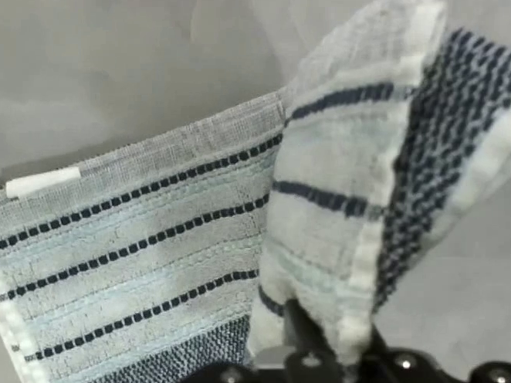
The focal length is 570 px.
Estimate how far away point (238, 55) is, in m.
0.339
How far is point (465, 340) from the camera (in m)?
0.418
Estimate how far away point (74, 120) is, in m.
0.319
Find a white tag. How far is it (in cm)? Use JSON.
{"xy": [43, 181], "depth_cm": 31.5}
